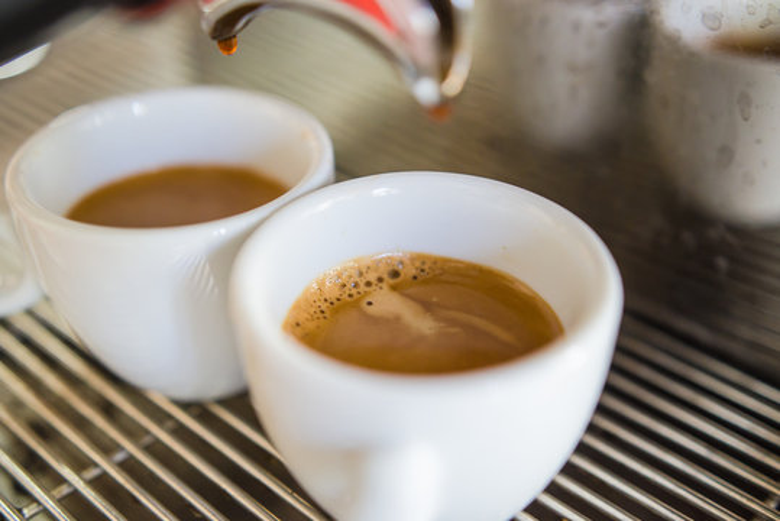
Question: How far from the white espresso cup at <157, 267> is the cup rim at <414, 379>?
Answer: 2.5 inches

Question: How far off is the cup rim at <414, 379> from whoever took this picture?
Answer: 7.6 inches

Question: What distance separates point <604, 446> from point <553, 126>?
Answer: 2.9 inches

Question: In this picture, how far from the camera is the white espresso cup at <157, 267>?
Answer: 9.1 inches

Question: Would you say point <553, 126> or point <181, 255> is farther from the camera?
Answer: point <553, 126>

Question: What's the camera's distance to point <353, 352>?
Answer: 8.9 inches

